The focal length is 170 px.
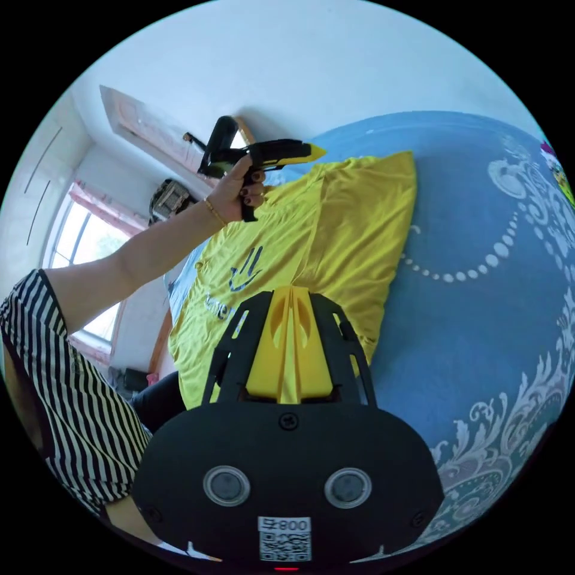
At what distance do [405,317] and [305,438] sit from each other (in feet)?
0.59

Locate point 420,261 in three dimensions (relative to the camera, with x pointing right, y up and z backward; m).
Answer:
(0.165, 0.037, -0.172)

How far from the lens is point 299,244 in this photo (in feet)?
1.09

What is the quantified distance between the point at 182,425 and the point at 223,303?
41.7cm

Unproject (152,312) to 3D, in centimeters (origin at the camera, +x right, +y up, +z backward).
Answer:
(-302.9, -48.1, -291.2)

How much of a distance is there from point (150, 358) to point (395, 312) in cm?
475.8

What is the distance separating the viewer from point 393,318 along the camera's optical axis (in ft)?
0.57

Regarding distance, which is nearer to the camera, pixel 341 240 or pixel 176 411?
pixel 341 240

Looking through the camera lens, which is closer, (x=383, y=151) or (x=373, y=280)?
(x=373, y=280)

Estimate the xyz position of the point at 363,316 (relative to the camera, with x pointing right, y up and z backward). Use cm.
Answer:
(8.5, -3.0, -18.3)

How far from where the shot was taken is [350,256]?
0.780 feet

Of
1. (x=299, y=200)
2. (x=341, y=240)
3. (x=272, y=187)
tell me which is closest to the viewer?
(x=341, y=240)

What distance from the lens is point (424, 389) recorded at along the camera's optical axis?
0.389 ft

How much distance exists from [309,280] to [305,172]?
402 millimetres

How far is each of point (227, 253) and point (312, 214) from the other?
1.146ft

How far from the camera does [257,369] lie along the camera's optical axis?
2.59 inches

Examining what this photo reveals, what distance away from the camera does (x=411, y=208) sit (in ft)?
0.64

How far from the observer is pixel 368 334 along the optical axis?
17.4 cm

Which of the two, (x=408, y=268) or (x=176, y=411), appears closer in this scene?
(x=408, y=268)

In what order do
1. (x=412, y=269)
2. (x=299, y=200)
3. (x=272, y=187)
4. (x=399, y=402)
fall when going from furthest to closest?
1. (x=272, y=187)
2. (x=299, y=200)
3. (x=412, y=269)
4. (x=399, y=402)

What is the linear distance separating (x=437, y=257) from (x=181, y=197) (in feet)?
9.55

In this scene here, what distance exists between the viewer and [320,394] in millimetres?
58

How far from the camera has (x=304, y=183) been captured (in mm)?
404
